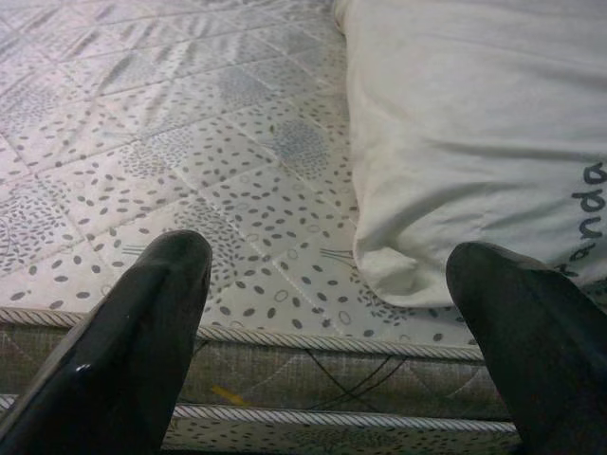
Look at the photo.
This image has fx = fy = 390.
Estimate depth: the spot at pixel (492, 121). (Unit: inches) Its depth is about 10.5 inches.
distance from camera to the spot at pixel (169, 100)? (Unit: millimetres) The camera is 460 millimetres from the spot at pixel (169, 100).
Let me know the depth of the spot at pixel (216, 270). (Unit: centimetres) Estimated at 30.1 centimetres.
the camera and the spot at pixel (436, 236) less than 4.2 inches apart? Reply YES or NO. NO.
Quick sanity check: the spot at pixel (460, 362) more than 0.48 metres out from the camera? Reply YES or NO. NO.
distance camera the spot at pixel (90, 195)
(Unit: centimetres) Around 33.8 centimetres.
